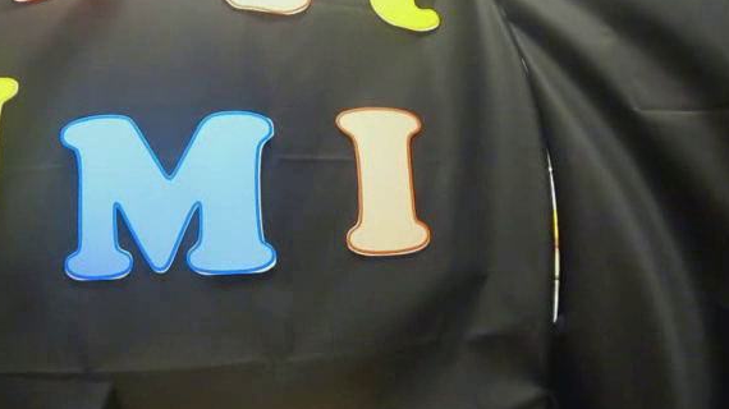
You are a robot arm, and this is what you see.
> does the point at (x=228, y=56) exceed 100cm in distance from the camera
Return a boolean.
False
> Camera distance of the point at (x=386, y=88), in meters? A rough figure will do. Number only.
0.75
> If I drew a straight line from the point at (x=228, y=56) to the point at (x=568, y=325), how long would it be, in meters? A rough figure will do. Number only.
0.88
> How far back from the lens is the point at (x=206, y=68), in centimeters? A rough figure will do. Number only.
61
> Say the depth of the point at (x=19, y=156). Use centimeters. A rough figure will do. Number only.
46
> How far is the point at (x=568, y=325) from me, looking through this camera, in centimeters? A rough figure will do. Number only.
78
